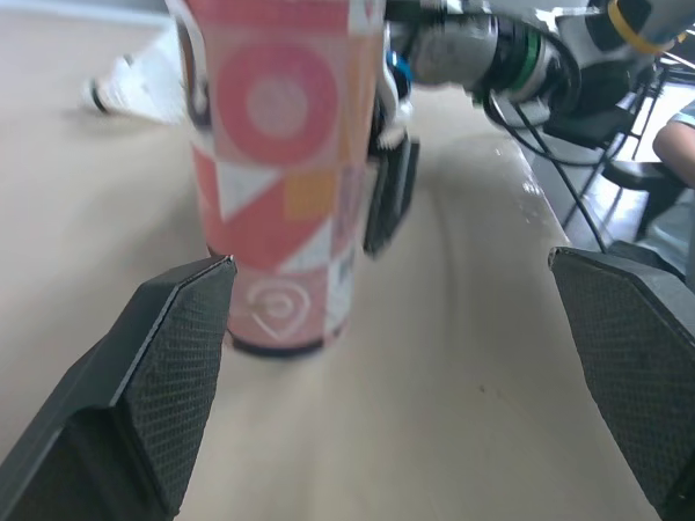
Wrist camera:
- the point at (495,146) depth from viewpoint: 43 centimeters
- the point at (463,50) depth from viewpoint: 31 centimeters
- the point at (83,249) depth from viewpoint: 24 centimeters
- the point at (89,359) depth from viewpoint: 6 centimeters
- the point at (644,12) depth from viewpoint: 31 centimeters
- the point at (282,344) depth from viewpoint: 19 centimeters
